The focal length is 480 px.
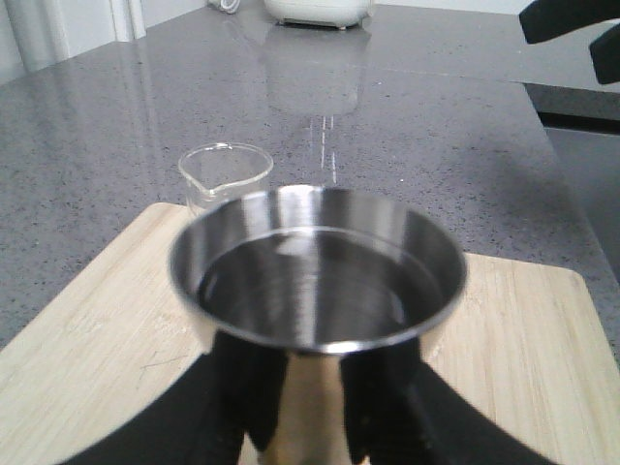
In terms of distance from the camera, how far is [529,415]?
7.94 inches

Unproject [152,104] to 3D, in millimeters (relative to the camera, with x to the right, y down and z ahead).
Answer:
(-180, -124, 547)

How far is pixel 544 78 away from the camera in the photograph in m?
0.72

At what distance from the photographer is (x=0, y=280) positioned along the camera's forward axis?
285 millimetres

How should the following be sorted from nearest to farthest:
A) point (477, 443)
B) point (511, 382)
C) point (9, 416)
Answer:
point (477, 443), point (9, 416), point (511, 382)

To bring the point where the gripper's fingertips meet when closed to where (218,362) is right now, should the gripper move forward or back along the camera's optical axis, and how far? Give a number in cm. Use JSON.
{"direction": "back", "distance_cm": 4.4}

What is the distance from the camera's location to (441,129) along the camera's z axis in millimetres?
526

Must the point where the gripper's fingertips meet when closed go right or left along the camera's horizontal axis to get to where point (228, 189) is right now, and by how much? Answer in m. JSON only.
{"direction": "left", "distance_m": 0.041}

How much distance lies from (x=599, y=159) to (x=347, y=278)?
757 millimetres

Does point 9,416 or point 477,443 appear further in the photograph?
point 9,416

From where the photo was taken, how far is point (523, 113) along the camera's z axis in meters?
0.58

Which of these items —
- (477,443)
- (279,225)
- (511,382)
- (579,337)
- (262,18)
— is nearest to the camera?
(477,443)

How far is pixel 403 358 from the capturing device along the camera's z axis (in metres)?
0.07

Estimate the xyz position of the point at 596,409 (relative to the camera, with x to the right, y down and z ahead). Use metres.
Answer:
(0.121, 0.083, 0.205)

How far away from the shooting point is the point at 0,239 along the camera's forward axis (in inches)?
12.51

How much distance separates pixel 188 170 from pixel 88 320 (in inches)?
3.50

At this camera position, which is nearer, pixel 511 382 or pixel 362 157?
pixel 511 382

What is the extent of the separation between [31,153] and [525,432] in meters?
0.43

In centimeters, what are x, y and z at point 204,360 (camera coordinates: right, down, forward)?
(-1.9, 2.7, 8.7)

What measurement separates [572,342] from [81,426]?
22.5 cm

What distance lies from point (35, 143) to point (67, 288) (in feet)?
0.81

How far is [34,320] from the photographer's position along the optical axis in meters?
0.24

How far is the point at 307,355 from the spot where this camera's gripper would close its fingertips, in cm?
5.9

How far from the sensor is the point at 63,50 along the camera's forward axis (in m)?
0.68

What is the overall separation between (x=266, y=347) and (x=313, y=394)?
0.037ft

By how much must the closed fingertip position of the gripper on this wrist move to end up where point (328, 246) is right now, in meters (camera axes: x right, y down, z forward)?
(0.004, -0.026, -0.015)

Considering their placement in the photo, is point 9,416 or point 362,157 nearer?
point 9,416
